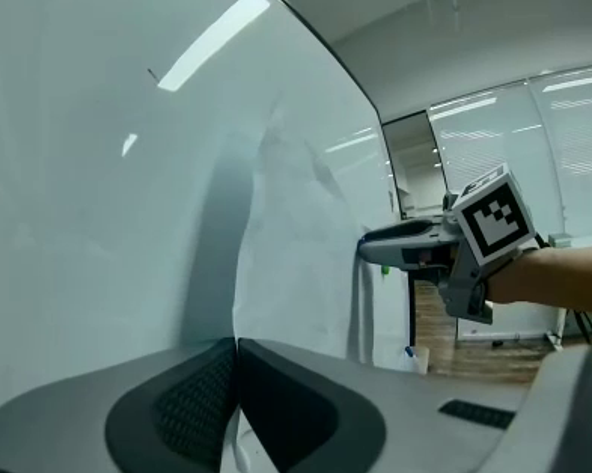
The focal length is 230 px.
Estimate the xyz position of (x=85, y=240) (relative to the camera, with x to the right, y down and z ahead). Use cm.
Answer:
(-7.8, 0.2, 6.2)

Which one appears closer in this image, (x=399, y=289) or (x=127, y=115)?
(x=127, y=115)

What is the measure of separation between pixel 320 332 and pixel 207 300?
0.121 meters

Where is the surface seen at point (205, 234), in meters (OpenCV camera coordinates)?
(-0.047, -0.001, 0.112)

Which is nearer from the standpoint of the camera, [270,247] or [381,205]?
[270,247]

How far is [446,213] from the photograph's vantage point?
0.256m

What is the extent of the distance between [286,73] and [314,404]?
27.5 centimetres

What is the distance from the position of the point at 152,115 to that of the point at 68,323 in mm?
102

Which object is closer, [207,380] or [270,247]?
[207,380]

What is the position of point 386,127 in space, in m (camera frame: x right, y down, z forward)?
(1.152, -1.310, 2.650)

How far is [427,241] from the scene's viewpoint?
255 millimetres

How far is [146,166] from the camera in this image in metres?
0.086

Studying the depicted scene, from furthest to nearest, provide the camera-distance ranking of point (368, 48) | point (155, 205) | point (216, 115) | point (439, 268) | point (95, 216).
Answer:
point (368, 48), point (439, 268), point (216, 115), point (155, 205), point (95, 216)

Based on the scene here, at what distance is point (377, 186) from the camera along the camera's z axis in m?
0.483

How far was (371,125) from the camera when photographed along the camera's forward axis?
1.867 ft

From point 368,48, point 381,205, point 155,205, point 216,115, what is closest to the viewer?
point 155,205

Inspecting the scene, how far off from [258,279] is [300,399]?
85mm

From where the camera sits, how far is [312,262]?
0.644 feet

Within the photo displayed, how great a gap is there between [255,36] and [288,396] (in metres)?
0.276

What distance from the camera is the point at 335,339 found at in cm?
22.1

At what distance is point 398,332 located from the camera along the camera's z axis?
52.2 cm

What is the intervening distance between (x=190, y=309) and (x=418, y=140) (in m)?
3.083

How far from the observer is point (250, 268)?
0.143 metres
